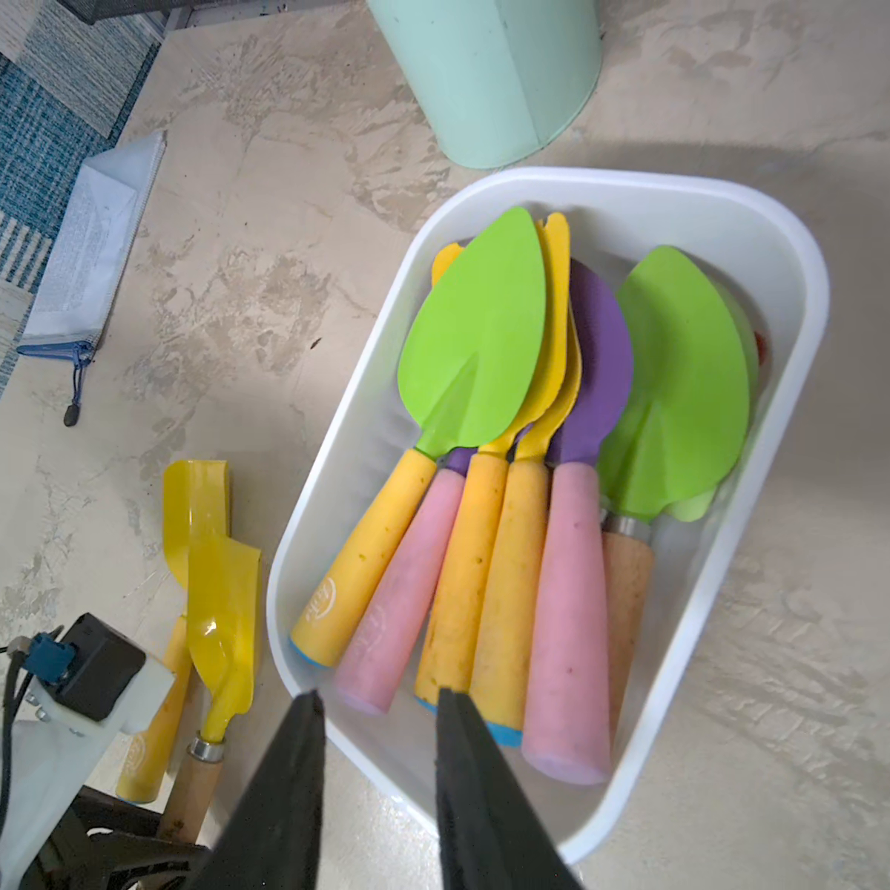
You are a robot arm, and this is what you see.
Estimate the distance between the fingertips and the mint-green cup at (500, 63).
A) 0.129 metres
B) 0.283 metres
B
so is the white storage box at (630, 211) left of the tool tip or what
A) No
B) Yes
A
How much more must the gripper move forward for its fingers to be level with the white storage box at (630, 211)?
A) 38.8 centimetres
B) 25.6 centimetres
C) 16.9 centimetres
C
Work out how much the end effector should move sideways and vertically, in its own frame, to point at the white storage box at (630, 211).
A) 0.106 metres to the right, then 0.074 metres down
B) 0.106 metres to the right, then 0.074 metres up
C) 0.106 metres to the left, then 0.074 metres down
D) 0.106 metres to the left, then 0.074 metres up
B
